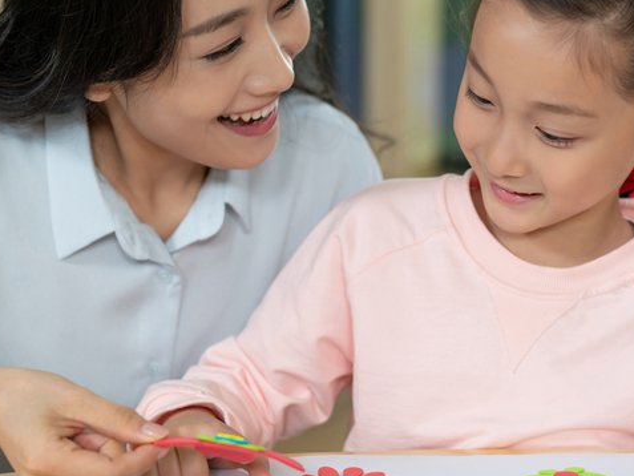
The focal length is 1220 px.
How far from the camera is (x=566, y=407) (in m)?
1.03

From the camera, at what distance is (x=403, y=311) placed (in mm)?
1081

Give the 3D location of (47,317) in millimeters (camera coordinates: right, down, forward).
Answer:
(-263, 77, 1190)

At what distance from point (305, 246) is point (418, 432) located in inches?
7.9

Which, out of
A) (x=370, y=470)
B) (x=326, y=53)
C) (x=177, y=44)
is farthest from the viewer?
(x=326, y=53)

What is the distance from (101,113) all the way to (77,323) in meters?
0.22

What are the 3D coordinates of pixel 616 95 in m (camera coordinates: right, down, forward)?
(0.24, -0.12, 0.98)

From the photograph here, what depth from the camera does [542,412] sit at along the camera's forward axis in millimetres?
1032

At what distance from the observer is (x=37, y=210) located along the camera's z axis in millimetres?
1184

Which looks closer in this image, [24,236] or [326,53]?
[24,236]

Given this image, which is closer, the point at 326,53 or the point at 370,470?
the point at 370,470

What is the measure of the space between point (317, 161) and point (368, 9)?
341 centimetres

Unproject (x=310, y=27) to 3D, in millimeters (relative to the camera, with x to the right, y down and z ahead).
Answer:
(-7, -219, 1258)

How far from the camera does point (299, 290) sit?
1097mm

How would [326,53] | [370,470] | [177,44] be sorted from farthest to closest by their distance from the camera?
[326,53] → [177,44] → [370,470]

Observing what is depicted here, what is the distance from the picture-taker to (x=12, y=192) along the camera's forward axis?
3.86ft

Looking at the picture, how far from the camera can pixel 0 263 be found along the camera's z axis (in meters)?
1.17

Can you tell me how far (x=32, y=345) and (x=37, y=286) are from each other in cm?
6

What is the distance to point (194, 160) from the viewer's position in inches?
46.5

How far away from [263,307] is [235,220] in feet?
0.57

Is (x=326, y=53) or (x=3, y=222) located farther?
(x=326, y=53)

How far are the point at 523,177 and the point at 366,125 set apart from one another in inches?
16.9

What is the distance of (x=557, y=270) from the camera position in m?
1.05
